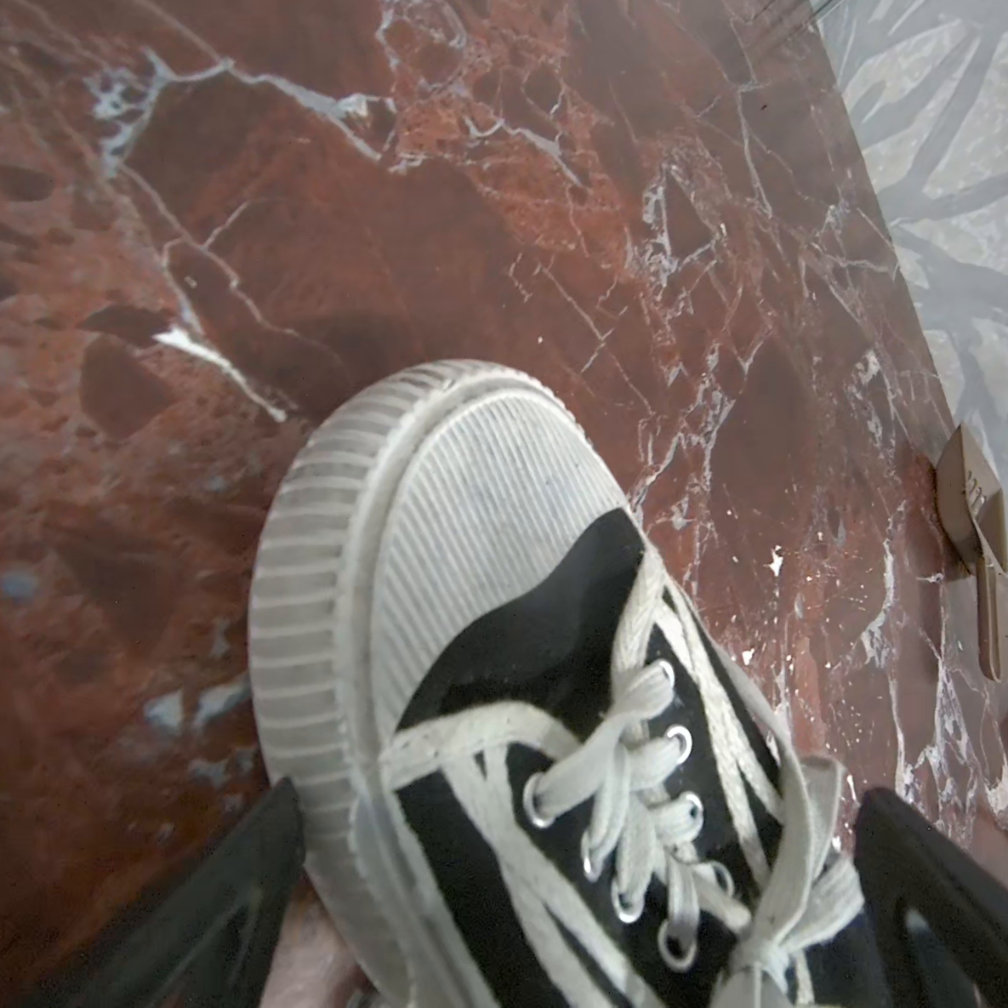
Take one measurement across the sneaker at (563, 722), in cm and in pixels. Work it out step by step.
True span ≈ 9.3 cm
Edge pixels: (326, 905), (699, 619)
Span in the image = √((699 - 326)² + (905 - 619)²) = 470 px
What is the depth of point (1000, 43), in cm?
52.0
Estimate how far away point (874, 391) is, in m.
0.408
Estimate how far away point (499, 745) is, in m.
0.101
